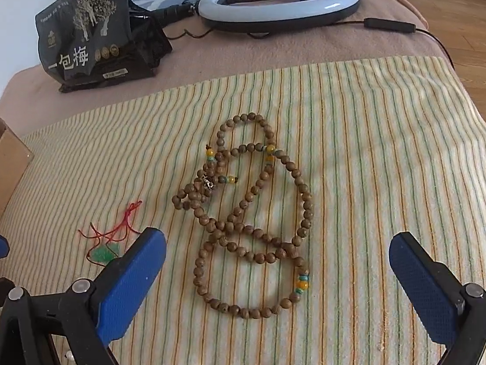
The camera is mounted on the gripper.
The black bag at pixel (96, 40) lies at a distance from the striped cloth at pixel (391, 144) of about 14.5 inches.
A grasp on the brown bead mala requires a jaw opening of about 2.8 inches.
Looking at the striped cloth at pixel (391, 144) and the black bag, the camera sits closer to the striped cloth.
